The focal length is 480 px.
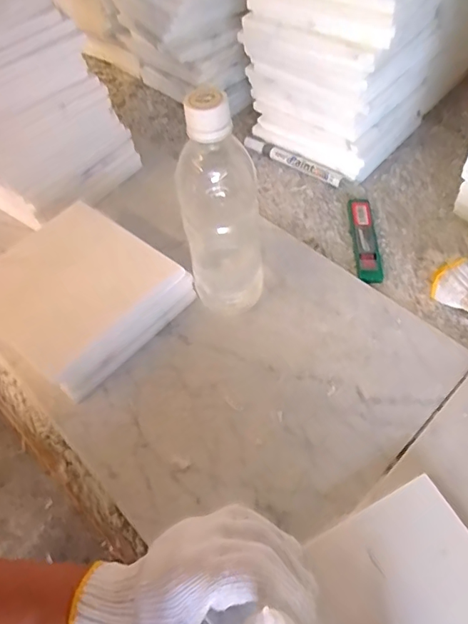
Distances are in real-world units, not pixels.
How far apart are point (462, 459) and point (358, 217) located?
0.271 meters

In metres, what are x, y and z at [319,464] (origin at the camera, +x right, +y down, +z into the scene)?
(0.068, 0.121, 0.379)

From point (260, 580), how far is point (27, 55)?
0.462 meters

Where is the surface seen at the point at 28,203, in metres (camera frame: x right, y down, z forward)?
(-0.217, -0.115, 0.505)

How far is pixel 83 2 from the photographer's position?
26.43 inches

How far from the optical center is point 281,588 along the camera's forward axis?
27.2 centimetres

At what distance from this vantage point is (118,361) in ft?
1.441

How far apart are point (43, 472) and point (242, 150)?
1065 mm

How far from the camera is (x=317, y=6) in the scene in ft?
1.458

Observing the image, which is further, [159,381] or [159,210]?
[159,210]

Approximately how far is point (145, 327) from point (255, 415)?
0.431 feet

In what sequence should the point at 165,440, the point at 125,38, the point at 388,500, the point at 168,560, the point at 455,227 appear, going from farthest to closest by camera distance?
the point at 125,38 > the point at 455,227 > the point at 165,440 > the point at 388,500 > the point at 168,560

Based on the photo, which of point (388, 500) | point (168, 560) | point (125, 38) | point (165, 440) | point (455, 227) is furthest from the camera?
point (125, 38)

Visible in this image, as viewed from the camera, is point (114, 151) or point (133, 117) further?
point (133, 117)

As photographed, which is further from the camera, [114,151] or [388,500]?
[114,151]

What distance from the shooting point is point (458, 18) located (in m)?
0.552

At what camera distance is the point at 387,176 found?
57.7 centimetres

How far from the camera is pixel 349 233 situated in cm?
52.5

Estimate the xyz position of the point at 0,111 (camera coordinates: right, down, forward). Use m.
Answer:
(-0.214, -0.184, 0.439)

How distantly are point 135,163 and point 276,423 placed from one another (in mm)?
369

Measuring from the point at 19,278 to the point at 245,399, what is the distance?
0.785 feet

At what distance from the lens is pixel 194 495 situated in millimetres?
374

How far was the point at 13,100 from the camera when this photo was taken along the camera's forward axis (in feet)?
1.445
